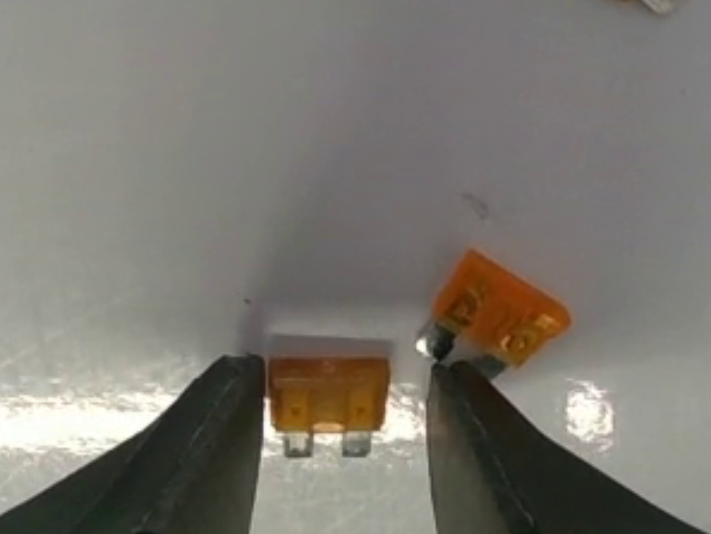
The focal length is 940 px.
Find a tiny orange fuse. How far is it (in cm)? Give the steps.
Location: (489, 319)
Opposite edges: (438, 294), (534, 354)
Apparent span = √((534 - 438)² + (354 - 294)²) = 113 px
Real span ≈ 1.8 cm
Distance = focal length · real span / apparent span = 940 · 1.8 / 113 = 15.0 cm
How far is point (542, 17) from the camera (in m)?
0.13
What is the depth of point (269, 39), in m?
0.13
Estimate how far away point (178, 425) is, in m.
0.11
